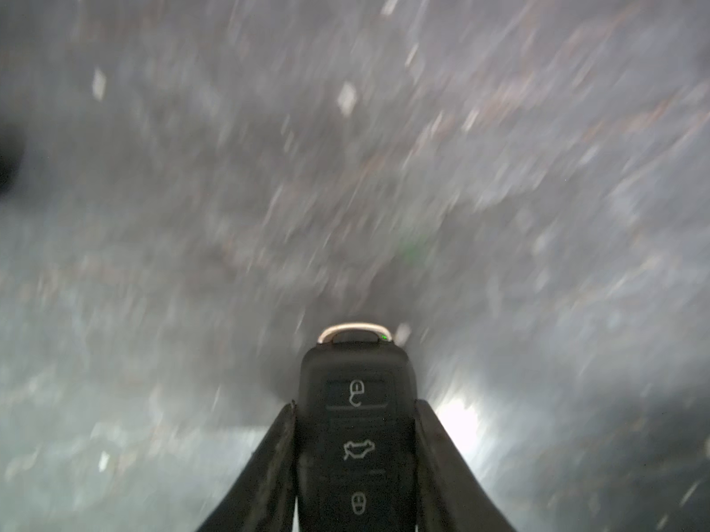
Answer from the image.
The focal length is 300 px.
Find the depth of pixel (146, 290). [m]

Around 0.094 m.

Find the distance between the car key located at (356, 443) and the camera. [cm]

Around 7.6 cm.

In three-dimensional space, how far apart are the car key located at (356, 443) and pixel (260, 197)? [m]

Around 0.068 m.

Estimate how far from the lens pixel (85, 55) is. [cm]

Around 8.3 cm.

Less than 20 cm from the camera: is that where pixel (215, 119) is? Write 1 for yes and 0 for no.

1

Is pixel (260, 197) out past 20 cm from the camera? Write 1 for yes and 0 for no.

0

